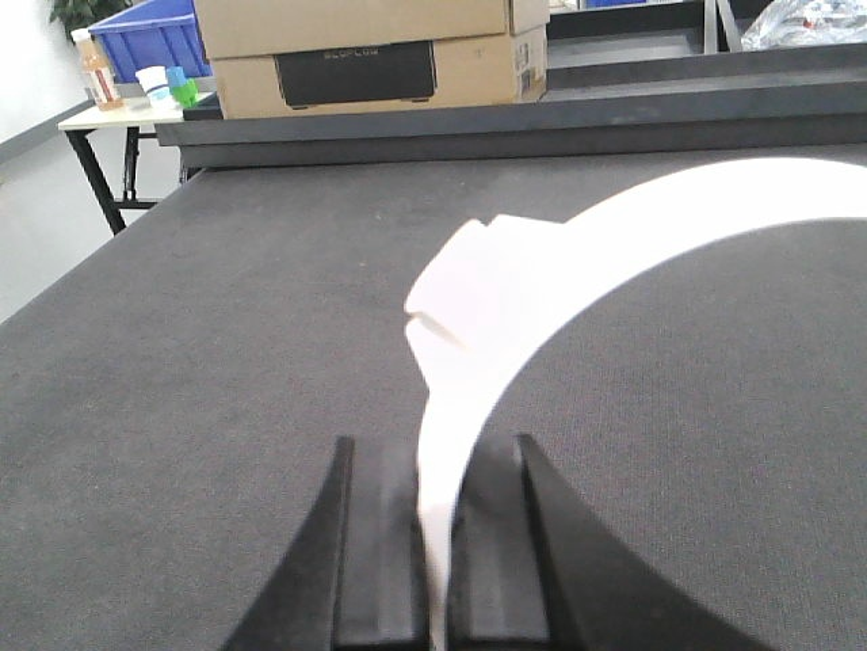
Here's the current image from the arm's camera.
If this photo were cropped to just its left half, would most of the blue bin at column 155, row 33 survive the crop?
Yes
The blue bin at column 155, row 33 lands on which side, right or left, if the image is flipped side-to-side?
Right
